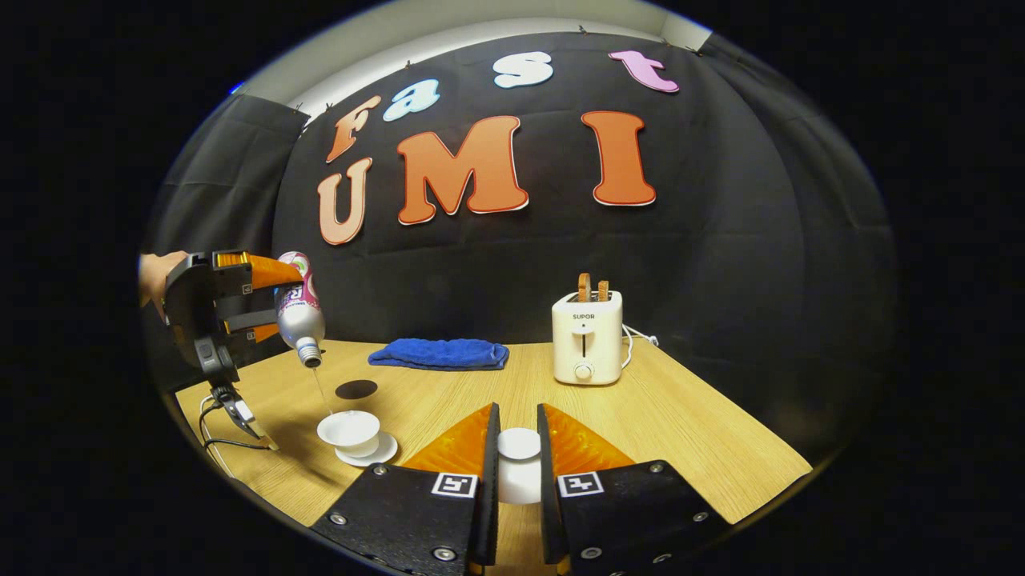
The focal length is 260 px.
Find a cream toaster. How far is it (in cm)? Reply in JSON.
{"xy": [587, 336], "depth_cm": 39.9}
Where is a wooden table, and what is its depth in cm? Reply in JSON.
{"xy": [681, 448], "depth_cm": 19.7}
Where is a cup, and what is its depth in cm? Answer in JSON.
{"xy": [352, 434], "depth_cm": 20.6}
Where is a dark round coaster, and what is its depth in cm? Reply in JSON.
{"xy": [356, 390], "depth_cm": 44.1}
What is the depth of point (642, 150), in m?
0.480
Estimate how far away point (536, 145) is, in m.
0.543
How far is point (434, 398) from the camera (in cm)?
42.7
